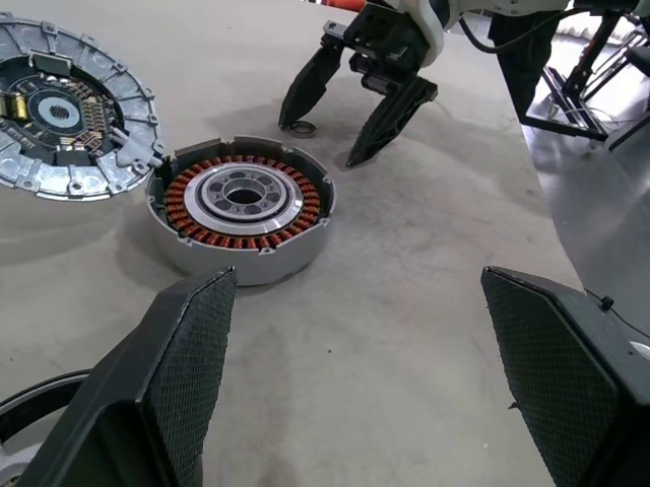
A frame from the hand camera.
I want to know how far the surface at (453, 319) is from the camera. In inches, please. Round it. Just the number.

7

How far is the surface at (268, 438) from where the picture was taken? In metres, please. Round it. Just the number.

0.13

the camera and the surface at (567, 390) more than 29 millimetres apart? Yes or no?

yes

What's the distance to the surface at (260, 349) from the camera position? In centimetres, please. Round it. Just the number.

16

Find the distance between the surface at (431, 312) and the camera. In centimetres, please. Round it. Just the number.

18

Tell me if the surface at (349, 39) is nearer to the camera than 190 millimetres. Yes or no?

no

